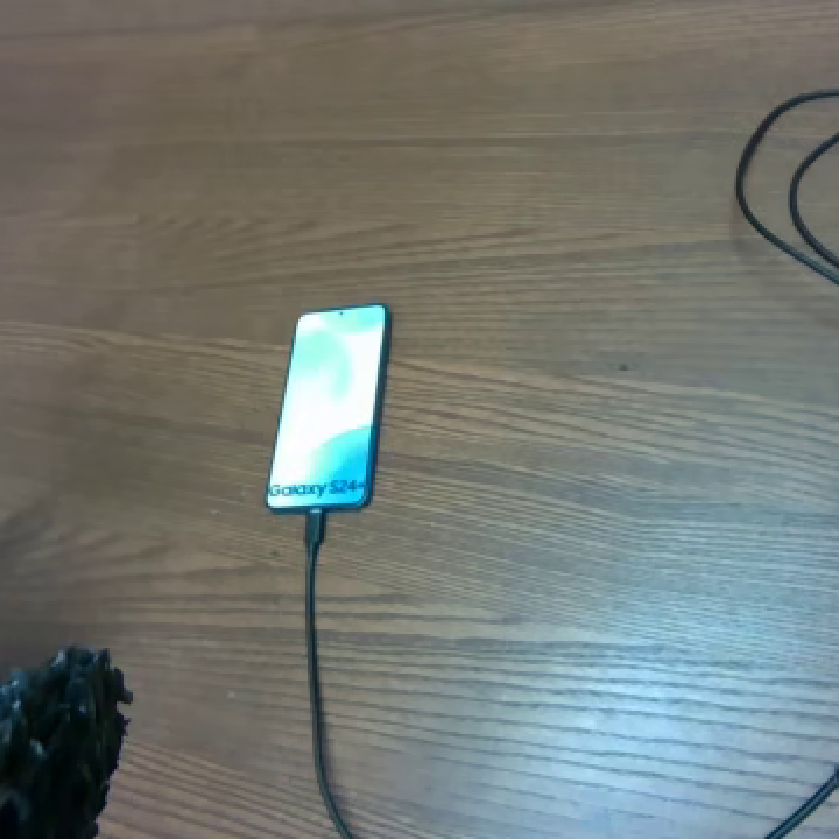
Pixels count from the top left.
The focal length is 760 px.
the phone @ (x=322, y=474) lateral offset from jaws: 12 cm left.
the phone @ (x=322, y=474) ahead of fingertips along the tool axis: 38 cm.
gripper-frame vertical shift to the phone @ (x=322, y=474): 18 cm down.
